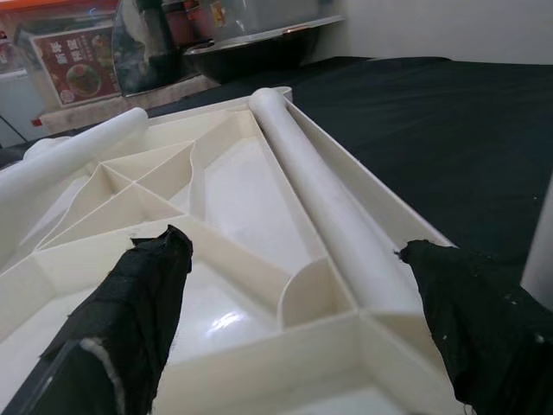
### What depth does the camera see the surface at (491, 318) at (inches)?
2.6 in

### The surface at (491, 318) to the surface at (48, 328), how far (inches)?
7.5 in

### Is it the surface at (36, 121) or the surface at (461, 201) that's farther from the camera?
the surface at (36, 121)

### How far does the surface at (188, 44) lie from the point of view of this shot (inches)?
41.7 in

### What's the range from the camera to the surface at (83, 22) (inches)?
36.2 in

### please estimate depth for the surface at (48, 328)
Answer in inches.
6.8 in

